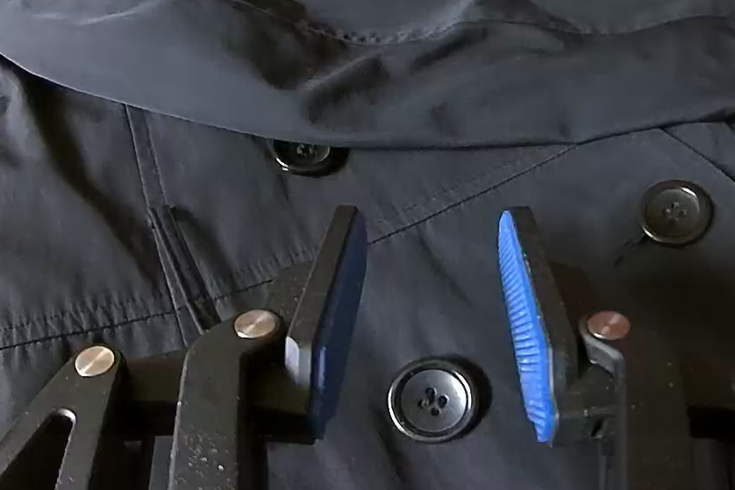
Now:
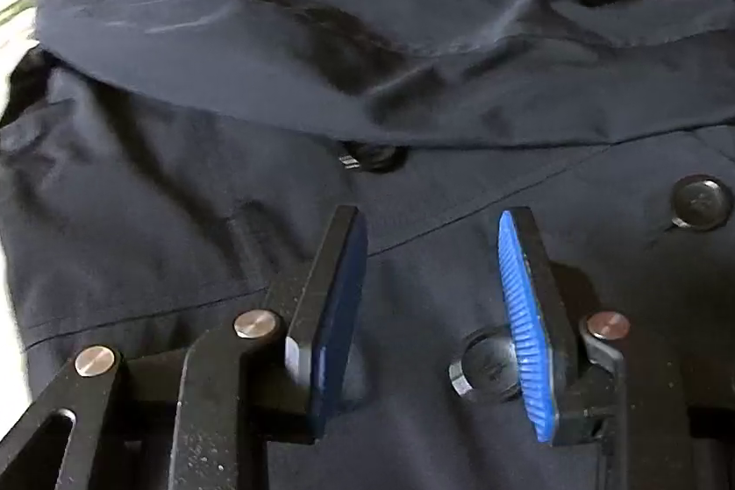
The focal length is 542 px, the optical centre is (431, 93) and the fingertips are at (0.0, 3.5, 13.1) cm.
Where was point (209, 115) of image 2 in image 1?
[142, 113]
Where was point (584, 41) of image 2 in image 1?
[548, 27]
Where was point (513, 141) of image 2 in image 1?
[462, 141]
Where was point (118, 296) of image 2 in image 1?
[37, 313]
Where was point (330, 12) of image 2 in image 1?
out of view
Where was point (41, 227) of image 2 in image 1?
out of view
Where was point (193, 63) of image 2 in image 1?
[128, 57]
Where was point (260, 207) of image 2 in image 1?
[187, 215]
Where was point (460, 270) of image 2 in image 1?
[399, 289]
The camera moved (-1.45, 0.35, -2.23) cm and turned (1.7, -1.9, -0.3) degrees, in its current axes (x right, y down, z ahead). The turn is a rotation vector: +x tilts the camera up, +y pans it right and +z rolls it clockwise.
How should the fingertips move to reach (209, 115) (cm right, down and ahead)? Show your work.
Same point in image 1: (142, 113)
Lens distortion: too large to triangulate
Depth by eye ≈ 22.8 cm
Right of the camera ≈ -10.0 cm
Down from the camera ≈ 1.0 cm
From the fingertips = (right, down, depth) − fingertips = (-10.0, 1.0, 22.8) − (0.0, 3.5, 13.1) = (-10.0, -2.5, 9.7) cm
Would the fingertips close on that exact spot? no
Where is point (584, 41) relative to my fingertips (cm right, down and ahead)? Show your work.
Same point in image 1: (548, 27)
Lens distortion: too large to triangulate
Depth by eye ≈ 26.2 cm
Right of the camera ≈ 7.6 cm
Down from the camera ≈ -2.6 cm
From the fingertips = (right, down, depth) − fingertips = (7.6, -2.6, 26.2) − (0.0, 3.5, 13.1) = (7.6, -6.1, 13.1) cm
Would the fingertips close on that exact spot? no
